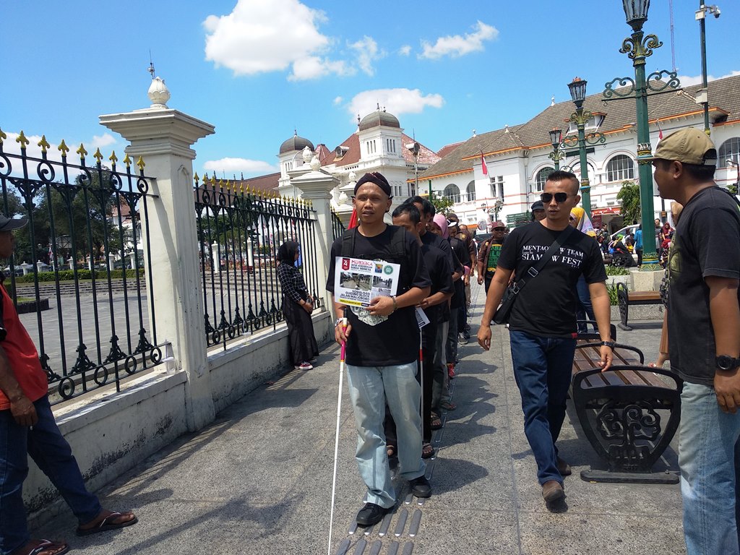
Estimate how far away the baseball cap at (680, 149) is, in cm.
199.0
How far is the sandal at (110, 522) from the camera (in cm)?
294.1
